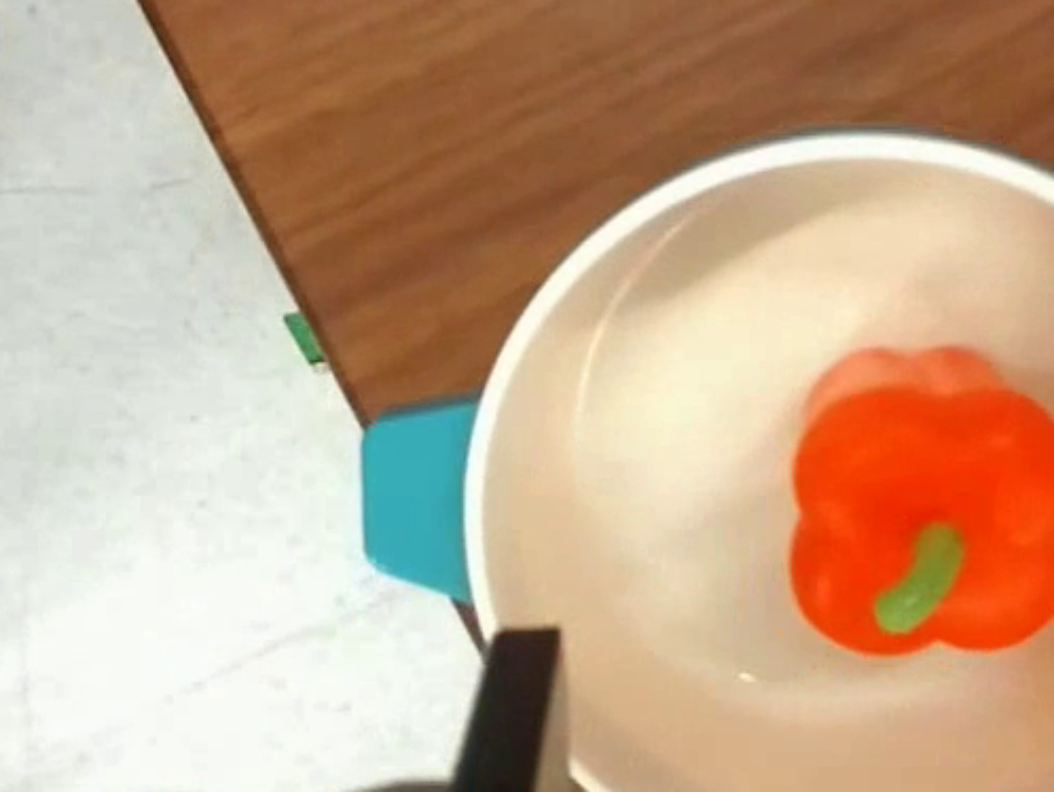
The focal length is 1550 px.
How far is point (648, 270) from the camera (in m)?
0.278
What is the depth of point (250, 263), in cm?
102.8
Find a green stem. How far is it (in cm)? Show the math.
Pixel: (909, 600)
Opposite edges: (889, 631), (953, 529)
Size in the image = √((953 - 889)² + (631 - 529)²) = 120 px
Physical size ≈ 2.2 cm
Distance = focal length × physical size / size in the image = 1550 × 2.2 / 120 = 28.4 cm
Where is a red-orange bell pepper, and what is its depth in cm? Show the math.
Pixel: (936, 483)
Opposite edges: (934, 350), (934, 642)
Size in the image = 642 - 350 = 292 px
Physical size ≈ 5.4 cm
Distance = focal length × physical size / size in the image = 1550 × 5.4 / 292 = 28.7 cm
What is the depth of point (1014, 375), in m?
0.285
